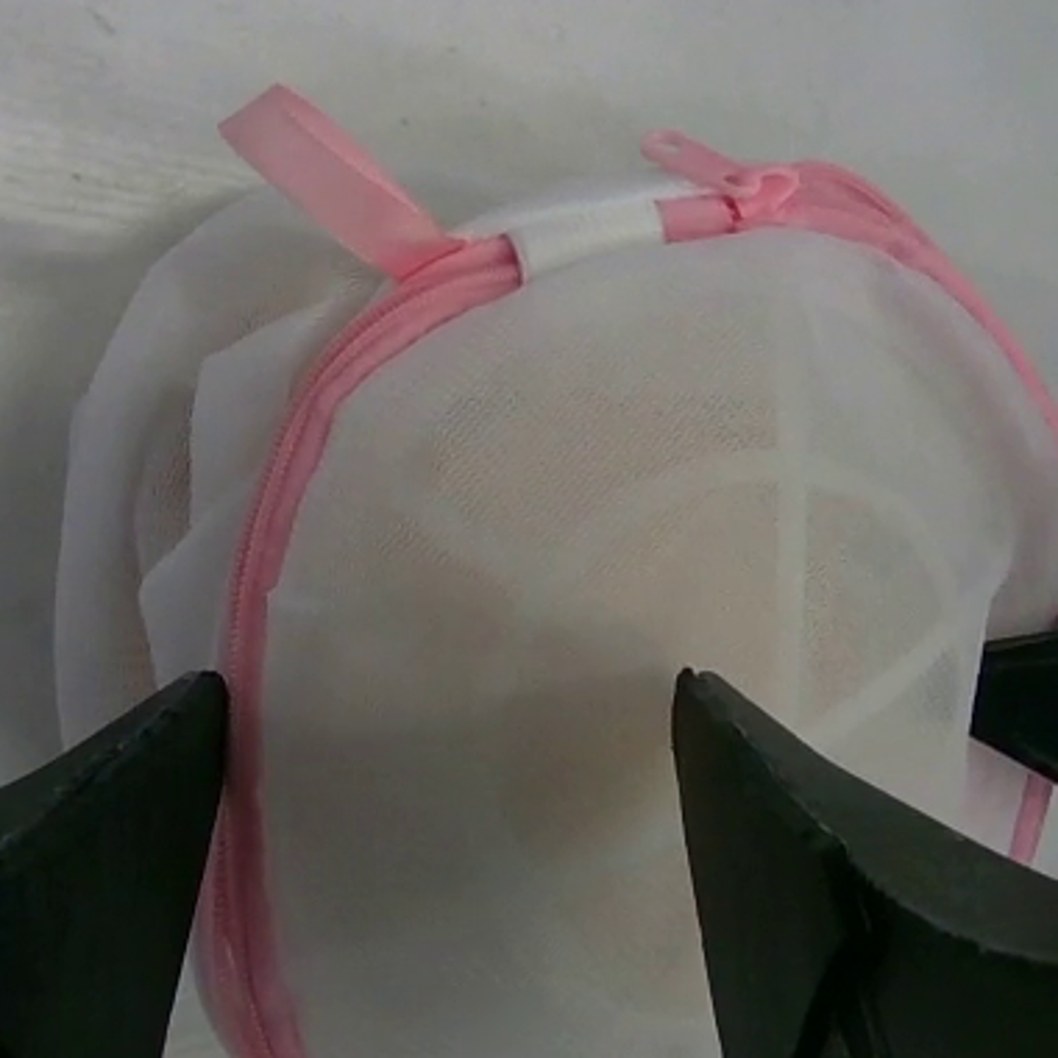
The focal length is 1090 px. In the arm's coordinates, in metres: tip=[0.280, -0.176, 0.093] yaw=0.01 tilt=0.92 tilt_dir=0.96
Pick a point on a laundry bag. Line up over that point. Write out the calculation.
Laundry bag: at (591, 583)
Spot straight below the gripper: (465, 683)
Error right in the picture ≈ 0.016 m
Error up in the picture ≈ 0.013 m
Picture right, in the arm's axes = (cos(yaw), sin(yaw)) = (cos(0.01), sin(0.01)) = (1.000, 0.010)
Picture up, in the arm's axes = (-sin(yaw), cos(yaw)) = (-0.010, 1.000)
Move = error right · picture right + error up · picture up = 0.016 · (1.000, 0.010) + 0.013 · (-0.010, 1.000) = (0.016, 0.013) m
Goal = tip + move = (0.280, -0.176) + (0.016, 0.013) = (0.296, -0.163) m
Length of the move = √(0.016² + 0.013²) = 0.021 m
Already lined up (within 0.02 m)? 0.021 ≥ 0.02, so no
